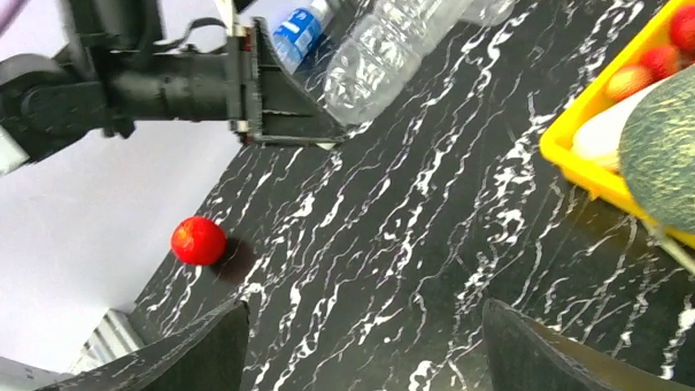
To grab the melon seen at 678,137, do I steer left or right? Right
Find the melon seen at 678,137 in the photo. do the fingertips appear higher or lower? Lower
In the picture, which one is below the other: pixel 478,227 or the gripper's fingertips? The gripper's fingertips
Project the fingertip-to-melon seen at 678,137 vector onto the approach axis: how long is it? 15.1 cm
